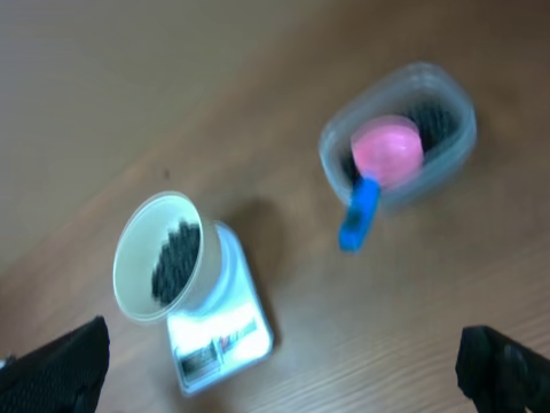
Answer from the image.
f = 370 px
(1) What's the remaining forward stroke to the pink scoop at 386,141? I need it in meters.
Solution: Roughly 0.349 m ahead of the tips.
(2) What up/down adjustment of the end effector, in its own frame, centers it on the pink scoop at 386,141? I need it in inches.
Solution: Shift 1.6 in down.
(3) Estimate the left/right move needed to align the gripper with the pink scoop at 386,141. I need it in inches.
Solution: Looks like 4.3 in to the right.
